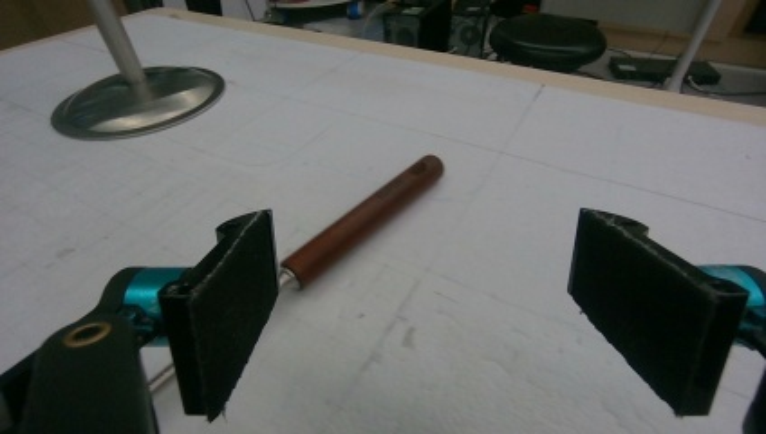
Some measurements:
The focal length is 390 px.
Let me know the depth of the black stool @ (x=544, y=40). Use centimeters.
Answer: ~102 cm
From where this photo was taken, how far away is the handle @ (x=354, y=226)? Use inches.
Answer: ~8 in
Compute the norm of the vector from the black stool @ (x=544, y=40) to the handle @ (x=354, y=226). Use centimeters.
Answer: ~103 cm
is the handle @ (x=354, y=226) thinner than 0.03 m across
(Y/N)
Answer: Y
